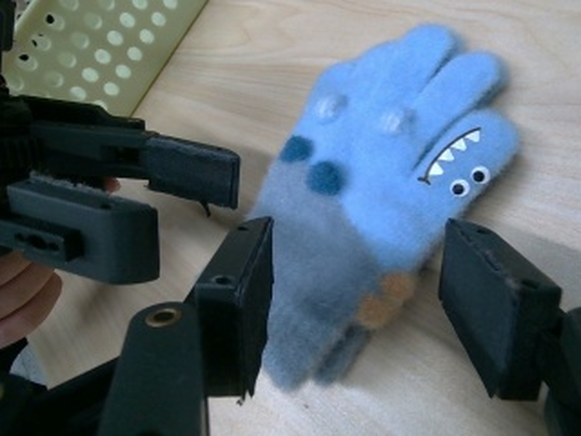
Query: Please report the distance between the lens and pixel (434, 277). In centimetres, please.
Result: The camera is 12.6 cm from pixel (434, 277).
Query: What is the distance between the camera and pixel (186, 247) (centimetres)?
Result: Roughly 20.8 cm.
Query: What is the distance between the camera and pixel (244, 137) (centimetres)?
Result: Depth: 21.5 cm.
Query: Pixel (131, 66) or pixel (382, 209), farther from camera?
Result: It's pixel (131, 66).
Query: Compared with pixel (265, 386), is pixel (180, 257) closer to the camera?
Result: no
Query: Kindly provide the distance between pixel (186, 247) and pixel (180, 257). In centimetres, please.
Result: approx 0.5 cm
